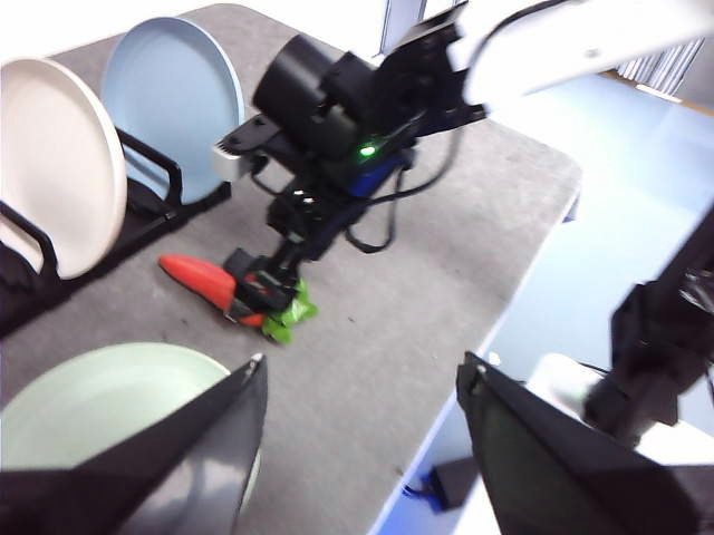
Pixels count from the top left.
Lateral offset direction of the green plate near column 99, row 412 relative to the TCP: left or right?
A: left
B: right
A: left

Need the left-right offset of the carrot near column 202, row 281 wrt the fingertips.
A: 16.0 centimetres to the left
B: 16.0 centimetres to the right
A: 16.0 centimetres to the left

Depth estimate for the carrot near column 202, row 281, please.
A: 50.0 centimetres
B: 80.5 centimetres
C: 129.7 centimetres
A: 50.0 centimetres

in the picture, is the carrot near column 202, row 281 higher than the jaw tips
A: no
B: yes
B: yes

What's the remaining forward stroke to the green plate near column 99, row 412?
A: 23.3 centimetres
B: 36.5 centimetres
A: 23.3 centimetres

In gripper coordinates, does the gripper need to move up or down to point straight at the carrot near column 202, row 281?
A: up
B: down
B: down

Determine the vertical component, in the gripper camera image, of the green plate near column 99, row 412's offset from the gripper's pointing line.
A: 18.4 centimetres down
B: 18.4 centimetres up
A: 18.4 centimetres down

